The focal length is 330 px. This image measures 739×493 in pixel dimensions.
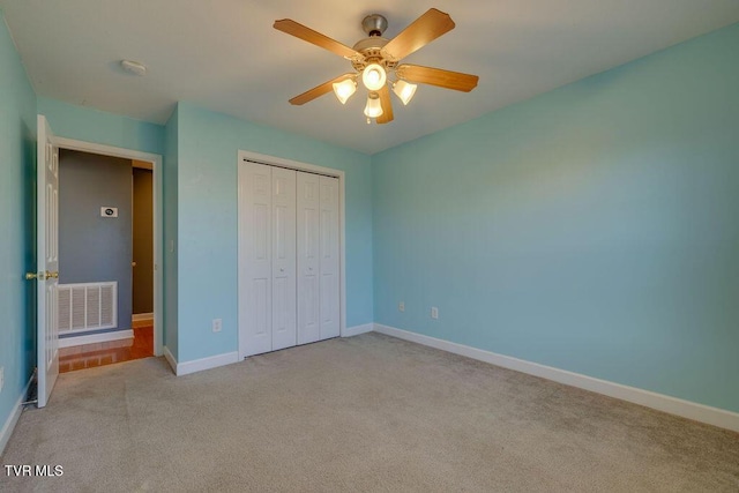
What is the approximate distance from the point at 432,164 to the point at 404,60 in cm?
159

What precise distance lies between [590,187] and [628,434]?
5.68ft

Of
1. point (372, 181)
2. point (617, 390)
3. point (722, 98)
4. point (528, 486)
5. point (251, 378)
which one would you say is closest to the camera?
point (528, 486)

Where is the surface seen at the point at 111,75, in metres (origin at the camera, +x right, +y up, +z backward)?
(-1.97, 1.30, -2.51)

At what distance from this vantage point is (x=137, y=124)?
3346 millimetres

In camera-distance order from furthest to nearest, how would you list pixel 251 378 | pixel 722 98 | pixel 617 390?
pixel 251 378 → pixel 617 390 → pixel 722 98

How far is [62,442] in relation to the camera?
1.92m

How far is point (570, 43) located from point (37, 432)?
164 inches

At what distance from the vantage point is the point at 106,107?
3066 mm

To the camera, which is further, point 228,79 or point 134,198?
point 134,198

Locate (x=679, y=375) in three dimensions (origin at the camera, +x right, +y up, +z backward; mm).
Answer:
(2090, -872, -2219)

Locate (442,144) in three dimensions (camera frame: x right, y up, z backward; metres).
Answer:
(0.82, 1.14, -3.70)

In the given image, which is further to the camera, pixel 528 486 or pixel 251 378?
pixel 251 378

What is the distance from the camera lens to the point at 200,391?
2.62 meters

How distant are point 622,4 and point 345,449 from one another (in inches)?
116

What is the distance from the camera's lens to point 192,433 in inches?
80.0

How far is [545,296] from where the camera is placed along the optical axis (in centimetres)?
288

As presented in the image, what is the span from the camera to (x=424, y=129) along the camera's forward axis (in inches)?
145

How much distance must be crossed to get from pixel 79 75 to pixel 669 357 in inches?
187

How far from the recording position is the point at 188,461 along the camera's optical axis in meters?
1.77

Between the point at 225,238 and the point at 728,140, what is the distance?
392cm

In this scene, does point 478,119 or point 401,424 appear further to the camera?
point 478,119

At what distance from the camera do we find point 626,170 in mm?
2434
